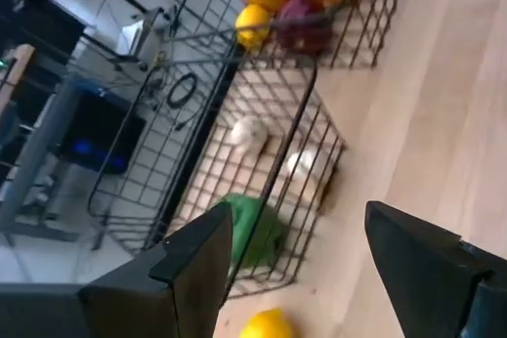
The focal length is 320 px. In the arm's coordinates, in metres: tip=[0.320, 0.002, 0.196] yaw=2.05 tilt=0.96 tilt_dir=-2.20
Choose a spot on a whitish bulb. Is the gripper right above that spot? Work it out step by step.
Whitish bulb: at (249, 132)
Spot straight below the gripper: (414, 282)
Offset right in the picture ≈ -0.153 m
Offset up in the picture ≈ 0.187 m
Picture right, in the arm's axes = (cos(yaw), sin(yaw)) = (cos(2.05), sin(2.05)) = (-0.461, 0.887)
Picture up, in the arm's axes = (-sin(yaw), cos(yaw)) = (-0.887, -0.461)
Move = offset right * picture right + offset up * picture up = -0.153 * (-0.461, 0.887) + 0.187 * (-0.887, -0.461) = (-0.095, -0.222) m
Goal = tip + move = (0.320, 0.002) + (-0.095, -0.222) = (0.225, -0.220) m
Distance to move = sqrt((-0.095)^2 + (-0.222)^2) = 0.241 m
Lined up (within 0.02 m)? 0.241 >= 0.02, so no
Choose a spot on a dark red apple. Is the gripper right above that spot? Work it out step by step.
Dark red apple: at (299, 35)
Spot straight below the gripper: (414, 282)
Offset right in the picture ≈ -0.068 m
Offset up in the picture ≈ 0.292 m
Picture right, in the arm's axes = (cos(yaw), sin(yaw)) = (cos(2.05), sin(2.05)) = (-0.461, 0.887)
Picture up, in the arm's axes = (-sin(yaw), cos(yaw)) = (-0.887, -0.461)
Move = offset right * picture right + offset up * picture up = -0.068 * (-0.461, 0.887) + 0.292 * (-0.887, -0.461) = (-0.228, -0.195) m
Goal = tip + move = (0.320, 0.002) + (-0.228, -0.195) = (0.092, -0.193) m
Distance to move = sqrt((-0.228)^2 + (-0.195)^2) = 0.300 m
Lined up (within 0.02 m)? 0.300 >= 0.02, so no
